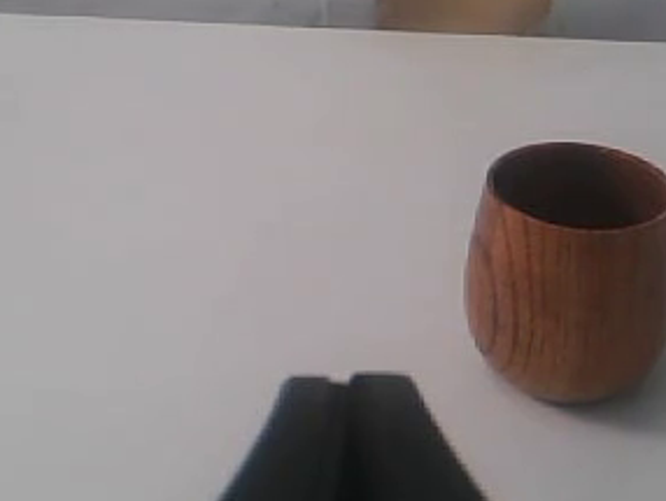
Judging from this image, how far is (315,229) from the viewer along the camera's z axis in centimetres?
52.5

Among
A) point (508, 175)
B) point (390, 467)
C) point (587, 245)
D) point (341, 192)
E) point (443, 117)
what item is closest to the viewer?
point (390, 467)

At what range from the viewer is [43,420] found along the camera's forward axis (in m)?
0.412

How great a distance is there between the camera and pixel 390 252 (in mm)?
509

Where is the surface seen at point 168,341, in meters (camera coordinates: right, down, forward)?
(-0.064, 0.035, 0.452)

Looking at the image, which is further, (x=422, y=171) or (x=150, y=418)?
(x=422, y=171)

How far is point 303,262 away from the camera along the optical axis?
1.641 feet

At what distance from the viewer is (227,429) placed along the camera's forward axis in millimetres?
408

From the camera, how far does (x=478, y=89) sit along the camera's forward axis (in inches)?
26.08

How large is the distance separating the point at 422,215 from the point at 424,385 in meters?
0.125

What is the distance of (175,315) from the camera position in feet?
1.527

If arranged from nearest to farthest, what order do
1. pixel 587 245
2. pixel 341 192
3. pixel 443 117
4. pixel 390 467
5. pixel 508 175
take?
1. pixel 390 467
2. pixel 587 245
3. pixel 508 175
4. pixel 341 192
5. pixel 443 117

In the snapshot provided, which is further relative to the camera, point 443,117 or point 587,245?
point 443,117

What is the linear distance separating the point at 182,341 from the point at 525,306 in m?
0.137

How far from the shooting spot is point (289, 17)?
2.484 ft

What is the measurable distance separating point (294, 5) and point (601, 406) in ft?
1.360

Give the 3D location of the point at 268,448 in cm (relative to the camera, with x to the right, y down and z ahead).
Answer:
(-0.5, 1.7, 10.0)

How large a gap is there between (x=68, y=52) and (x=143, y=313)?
0.940 feet

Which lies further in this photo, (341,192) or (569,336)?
(341,192)

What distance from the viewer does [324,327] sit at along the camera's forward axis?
461 millimetres

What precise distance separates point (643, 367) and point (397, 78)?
309mm

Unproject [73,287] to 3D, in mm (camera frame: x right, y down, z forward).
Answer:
(-108, 15, 481)

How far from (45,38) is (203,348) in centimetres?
34.3
